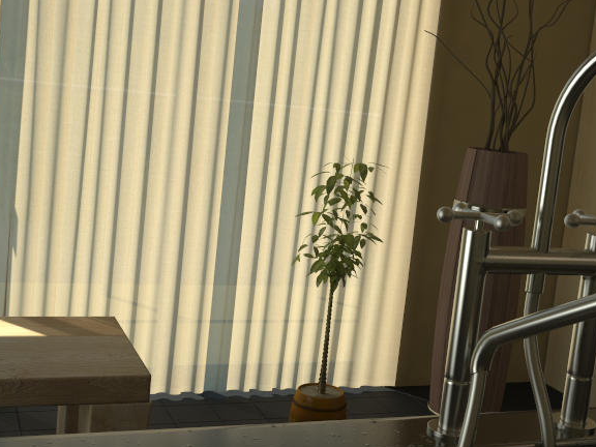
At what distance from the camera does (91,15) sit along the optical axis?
286 cm

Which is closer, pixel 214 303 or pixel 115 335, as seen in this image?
pixel 115 335

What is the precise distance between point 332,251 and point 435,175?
970mm

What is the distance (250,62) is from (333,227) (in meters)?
0.72

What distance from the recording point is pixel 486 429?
1015 mm

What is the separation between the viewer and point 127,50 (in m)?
2.91

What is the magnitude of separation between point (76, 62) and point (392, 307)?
143 cm

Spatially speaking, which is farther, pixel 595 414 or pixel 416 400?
pixel 416 400

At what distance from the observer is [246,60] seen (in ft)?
10.0

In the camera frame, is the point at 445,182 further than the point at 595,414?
Yes

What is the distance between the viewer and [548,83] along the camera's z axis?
3518 millimetres

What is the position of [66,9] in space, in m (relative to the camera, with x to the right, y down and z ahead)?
(-0.70, -0.65, 2.82)

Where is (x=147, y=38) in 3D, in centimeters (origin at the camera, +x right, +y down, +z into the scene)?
(-47, -58, 291)

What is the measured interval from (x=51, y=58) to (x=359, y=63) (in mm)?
1026

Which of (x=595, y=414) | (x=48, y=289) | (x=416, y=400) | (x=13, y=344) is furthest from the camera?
(x=416, y=400)

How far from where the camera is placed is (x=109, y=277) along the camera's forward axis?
9.91ft

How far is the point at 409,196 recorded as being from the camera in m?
3.35

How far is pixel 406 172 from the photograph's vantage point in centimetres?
332

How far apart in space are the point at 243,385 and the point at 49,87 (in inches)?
47.5

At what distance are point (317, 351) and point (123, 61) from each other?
1.22m

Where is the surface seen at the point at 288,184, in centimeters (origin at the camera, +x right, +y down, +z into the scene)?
(-3, -13, 316)

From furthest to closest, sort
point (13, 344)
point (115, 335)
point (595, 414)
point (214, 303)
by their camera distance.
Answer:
point (214, 303)
point (115, 335)
point (13, 344)
point (595, 414)

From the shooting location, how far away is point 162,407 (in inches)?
121
